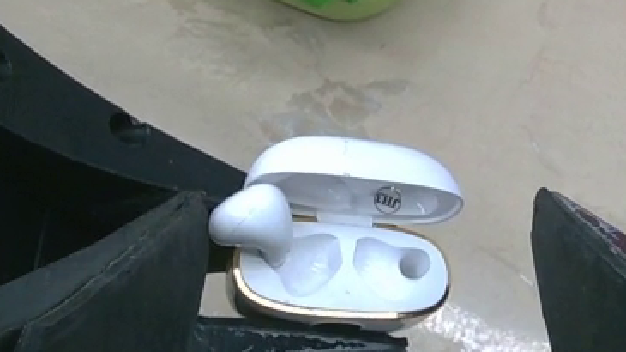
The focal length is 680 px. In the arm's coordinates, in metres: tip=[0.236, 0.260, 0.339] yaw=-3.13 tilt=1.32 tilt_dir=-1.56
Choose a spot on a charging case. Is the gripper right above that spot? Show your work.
Charging case: at (359, 270)
Spot straight below the gripper: (367, 229)
Offset right in the image ≈ -0.002 m
Offset up in the image ≈ -0.010 m
Image right, in the arm's axes = (cos(yaw), sin(yaw)) = (cos(-3.13), sin(-3.13)) = (-1.000, -0.012)
Image up, in the arm's axes = (-sin(yaw), cos(yaw)) = (0.012, -1.000)
Move = offset right × image right + offset up × image up = -0.002 × (-1.000, -0.012) + (-0.010) × (0.012, -1.000) = (0.002, 0.010) m
Goal = tip + move = (0.236, 0.260) + (0.002, 0.010) = (0.238, 0.270) m
Distance to move = √(0.002² + 0.010²) = 0.010 m
Lined up (within 0.02 m)? 0.010 < 0.02, so yes
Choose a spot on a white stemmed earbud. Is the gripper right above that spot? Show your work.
White stemmed earbud: at (252, 218)
Spot straight below the gripper: (367, 229)
Offset right in the image ≈ -0.025 m
Offset up in the image ≈ -0.004 m
Image right, in the arm's axes = (cos(yaw), sin(yaw)) = (cos(-3.13), sin(-3.13)) = (-1.000, -0.012)
Image up, in the arm's axes = (-sin(yaw), cos(yaw)) = (0.012, -1.000)
Move = offset right × image right + offset up × image up = -0.025 × (-1.000, -0.012) + (-0.004) × (0.012, -1.000) = (0.025, 0.004) m
Goal = tip + move = (0.236, 0.260) + (0.025, 0.004) = (0.261, 0.264) m
Distance to move = √(0.025² + 0.004²) = 0.025 m
Lined up (within 0.02 m)? 0.025 ≥ 0.02, so no
